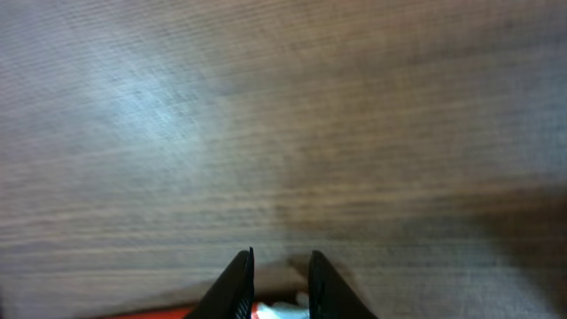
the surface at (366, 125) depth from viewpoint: 0.101 m
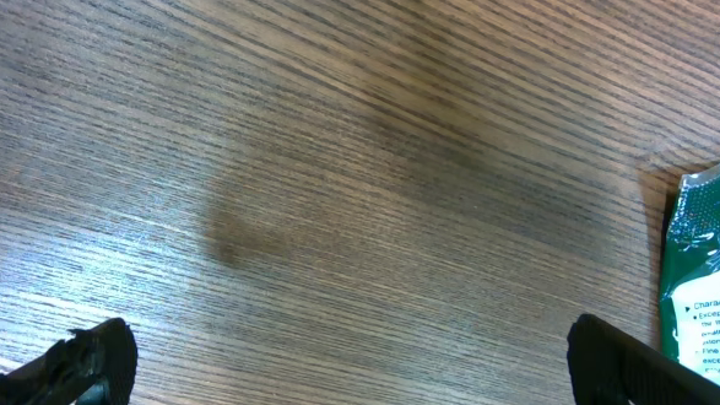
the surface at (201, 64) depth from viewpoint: 0.107 m
